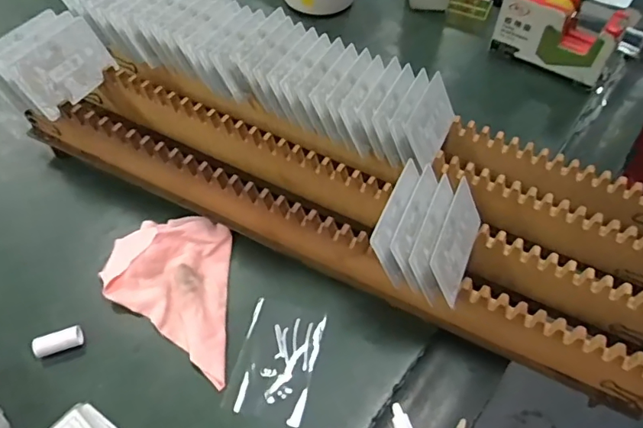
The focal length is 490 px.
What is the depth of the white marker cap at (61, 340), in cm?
35.8
